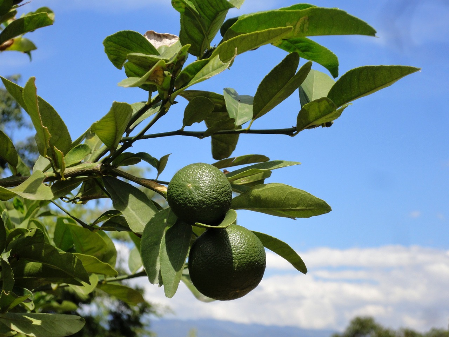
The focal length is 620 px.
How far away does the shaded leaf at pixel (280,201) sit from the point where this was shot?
46.8 centimetres
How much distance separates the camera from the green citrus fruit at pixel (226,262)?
45.8 centimetres
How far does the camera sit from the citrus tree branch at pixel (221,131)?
53.1 centimetres
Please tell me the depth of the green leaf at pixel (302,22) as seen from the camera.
47.7 centimetres
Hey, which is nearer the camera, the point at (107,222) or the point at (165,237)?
the point at (165,237)
